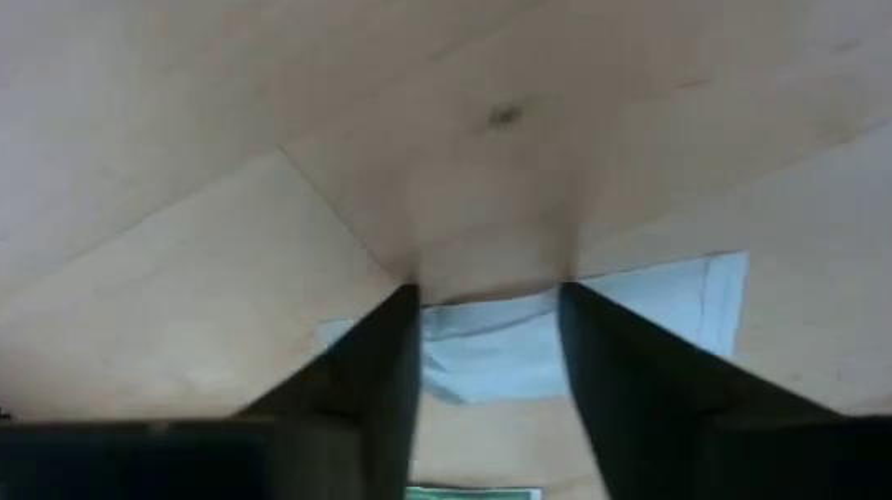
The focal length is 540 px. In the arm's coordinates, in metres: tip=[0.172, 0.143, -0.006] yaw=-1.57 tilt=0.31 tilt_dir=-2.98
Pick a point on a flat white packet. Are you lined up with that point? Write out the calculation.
Flat white packet: at (493, 344)
Going straight down, the gripper lands at: (486, 301)
Offset right in the image ~ 0.002 m
Offset up in the image ~ -0.010 m
Image right, in the arm's axes = (cos(yaw), sin(yaw)) = (cos(-1.57), sin(-1.57)) = (0.001, -1.000)
Image up, in the arm's axes = (-sin(yaw), cos(yaw)) = (1.000, 0.001)
Move = offset right * image right + offset up * image up = 0.002 * (0.001, -1.000) + (-0.010) * (1.000, 0.001) = (-0.010, -0.002) m
Target = tip + move = (0.172, 0.143) + (-0.010, -0.002) = (0.162, 0.141) m
Distance to move = sqrt((-0.010)**2 + (-0.002)**2) = 0.010 m
Lined up (within 0.02 m)? 0.010 < 0.02, so yes
